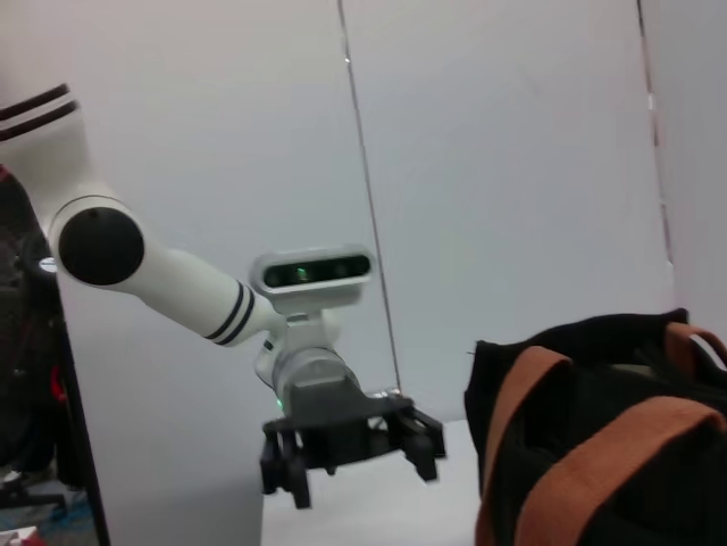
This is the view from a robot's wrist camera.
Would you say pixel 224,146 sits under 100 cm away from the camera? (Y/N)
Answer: Y.
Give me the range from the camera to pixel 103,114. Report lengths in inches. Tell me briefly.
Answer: Along the camera's viewing axis, pixel 103,114 is 31.6 in out.
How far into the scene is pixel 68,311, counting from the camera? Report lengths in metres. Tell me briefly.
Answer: From where the picture was taken, pixel 68,311 is about 0.819 m away.
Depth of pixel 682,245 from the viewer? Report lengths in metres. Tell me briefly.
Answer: The camera is separated from pixel 682,245 by 0.915 m.
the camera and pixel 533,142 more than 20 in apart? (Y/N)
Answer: Y.
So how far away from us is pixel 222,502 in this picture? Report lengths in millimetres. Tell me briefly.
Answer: In camera coordinates, pixel 222,502 has a depth of 867 mm.
